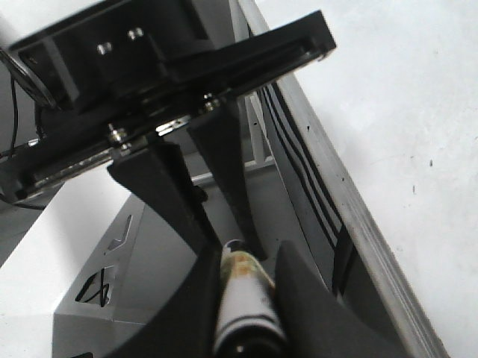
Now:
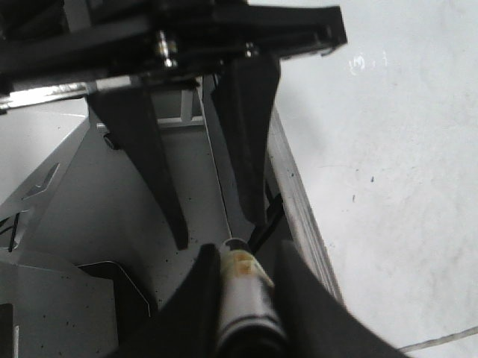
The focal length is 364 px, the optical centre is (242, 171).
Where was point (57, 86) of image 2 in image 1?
moved
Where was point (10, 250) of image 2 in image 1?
[102, 306]
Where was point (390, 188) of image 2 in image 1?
[454, 168]
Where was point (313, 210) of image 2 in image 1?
[371, 213]
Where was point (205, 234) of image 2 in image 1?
hidden
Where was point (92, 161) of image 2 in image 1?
hidden
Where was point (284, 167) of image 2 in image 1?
[332, 173]
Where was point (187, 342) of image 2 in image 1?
on the gripper
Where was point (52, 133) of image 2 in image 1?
[121, 188]
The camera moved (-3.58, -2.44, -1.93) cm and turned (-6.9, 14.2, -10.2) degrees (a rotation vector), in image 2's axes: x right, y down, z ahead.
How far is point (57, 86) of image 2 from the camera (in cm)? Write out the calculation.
In image 1: it moved, so can't triangulate
Estimated depth ≈ 13.6 cm
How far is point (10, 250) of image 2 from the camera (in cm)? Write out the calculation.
In image 1: (102, 306)
Lens distortion: small
Corrected for the turn = (102, 306) rotated by (6.9, -14.2, 10.2) degrees = (-29, 236)
Shift in x = -29 - 10 = -39 px
Pixels from centre = -29 - 242 = -271 px
Depth = (focal length × move right - pixels from centre × move ahead) / shift = (364 × (-3.58) - (-271) × (-1.93)) / (-39) = (-1303.12 - 523.03) / (-39) = -1826.15 / (-39) = 46.8 cm
